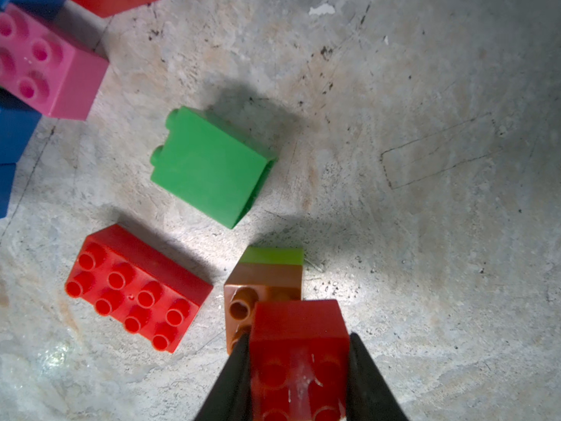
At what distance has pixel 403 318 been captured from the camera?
0.144m

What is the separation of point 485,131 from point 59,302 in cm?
24.9

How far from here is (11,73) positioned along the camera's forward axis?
0.375ft

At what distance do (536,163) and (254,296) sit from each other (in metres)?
0.146

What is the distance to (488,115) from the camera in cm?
11.6

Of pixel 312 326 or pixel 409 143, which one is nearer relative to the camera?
pixel 312 326

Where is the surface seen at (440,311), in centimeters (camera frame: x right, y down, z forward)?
(8.9, 5.2, 14.1)

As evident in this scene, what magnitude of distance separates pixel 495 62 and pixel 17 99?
22.7 centimetres

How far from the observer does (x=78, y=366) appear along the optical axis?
0.569 ft

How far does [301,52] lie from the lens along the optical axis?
0.389 ft

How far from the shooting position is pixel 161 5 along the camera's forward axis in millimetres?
120

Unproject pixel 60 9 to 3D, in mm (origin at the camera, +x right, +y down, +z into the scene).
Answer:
(-105, -89, 126)

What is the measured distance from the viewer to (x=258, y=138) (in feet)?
0.426

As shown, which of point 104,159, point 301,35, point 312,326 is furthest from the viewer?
point 104,159

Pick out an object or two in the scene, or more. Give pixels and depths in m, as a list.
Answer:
- red square brick (299,356): 0.083 m

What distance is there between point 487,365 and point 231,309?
152 mm

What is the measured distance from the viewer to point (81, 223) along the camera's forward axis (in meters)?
0.150

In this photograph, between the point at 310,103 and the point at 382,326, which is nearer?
the point at 310,103
